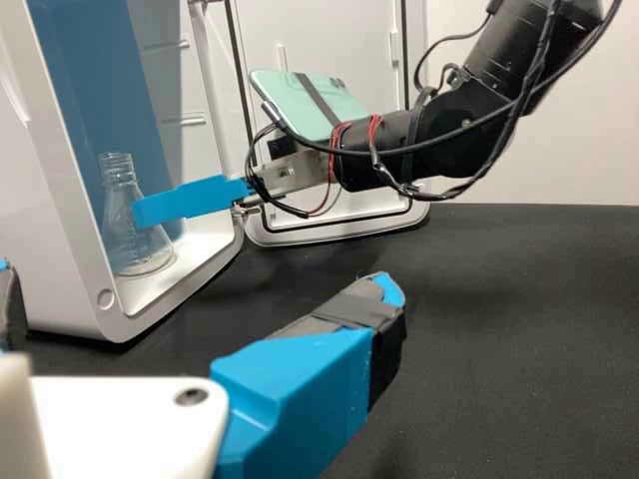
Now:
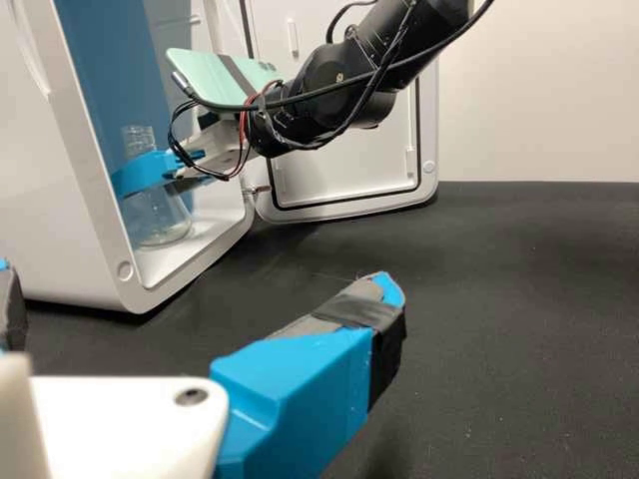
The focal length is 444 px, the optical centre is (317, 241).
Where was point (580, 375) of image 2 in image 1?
[574, 409]
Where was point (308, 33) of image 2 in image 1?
[296, 57]
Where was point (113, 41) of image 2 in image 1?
[102, 65]
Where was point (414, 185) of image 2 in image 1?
[406, 207]
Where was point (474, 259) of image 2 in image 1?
[466, 284]
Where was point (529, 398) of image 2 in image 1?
[521, 435]
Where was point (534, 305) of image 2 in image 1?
[527, 333]
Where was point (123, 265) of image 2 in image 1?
[103, 293]
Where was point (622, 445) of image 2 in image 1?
out of view
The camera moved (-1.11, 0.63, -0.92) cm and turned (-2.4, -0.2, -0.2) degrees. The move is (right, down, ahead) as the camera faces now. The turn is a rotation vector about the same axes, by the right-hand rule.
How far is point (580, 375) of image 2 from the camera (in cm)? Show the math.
Same point in image 1: (574, 409)
Lens distortion: small
Without the rotation = (574, 409) rotated by (2.4, 0.2, 0.2) degrees = (572, 389)
Parallax in y = 389 - 375 = 14 px
Pixels from centre = 389 - 241 = 148 px
Depth = (focal length * move down - pixels from centre * move ahead) / parallax = (444 * 0.63 - 148 * (-0.92)) / 14 = (279.72 - (-136.16)) / 14 = 415.88 / 14 = 29.7 cm
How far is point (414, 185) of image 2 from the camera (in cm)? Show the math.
Same point in image 1: (406, 207)
Lens distortion: small
Without the rotation = (406, 207) rotated by (2.4, 0.2, 0.2) degrees = (408, 189)
Parallax in x = 408 - 414 = -6 px, too small to triangulate
Depth ≈ 62.4 cm
